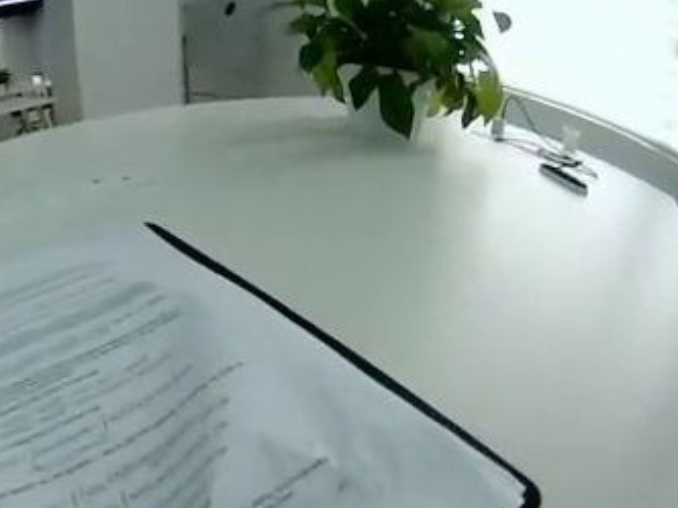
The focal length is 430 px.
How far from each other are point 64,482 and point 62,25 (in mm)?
2926

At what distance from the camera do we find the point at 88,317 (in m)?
0.188

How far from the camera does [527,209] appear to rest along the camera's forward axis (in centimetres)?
50.3

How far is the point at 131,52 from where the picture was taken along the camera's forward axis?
2309mm

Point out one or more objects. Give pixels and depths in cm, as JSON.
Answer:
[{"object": "folder", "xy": [446, 443], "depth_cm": 14.8}]

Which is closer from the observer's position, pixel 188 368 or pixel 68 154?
pixel 188 368

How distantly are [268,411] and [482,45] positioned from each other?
715 mm

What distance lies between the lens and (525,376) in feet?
0.696

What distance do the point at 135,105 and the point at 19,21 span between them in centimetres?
473.2

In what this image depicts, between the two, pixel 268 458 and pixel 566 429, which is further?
pixel 566 429

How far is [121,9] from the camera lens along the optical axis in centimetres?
213.4

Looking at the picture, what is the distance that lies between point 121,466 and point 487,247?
1.068ft

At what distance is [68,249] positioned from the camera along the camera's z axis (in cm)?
25.2

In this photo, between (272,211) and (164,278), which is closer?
(164,278)

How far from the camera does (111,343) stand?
172 mm

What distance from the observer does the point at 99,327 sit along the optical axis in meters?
0.181

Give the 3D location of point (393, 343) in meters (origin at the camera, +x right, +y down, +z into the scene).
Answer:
(0.029, 0.045, 0.219)

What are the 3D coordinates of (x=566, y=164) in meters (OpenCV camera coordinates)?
(0.592, -0.250, 0.977)
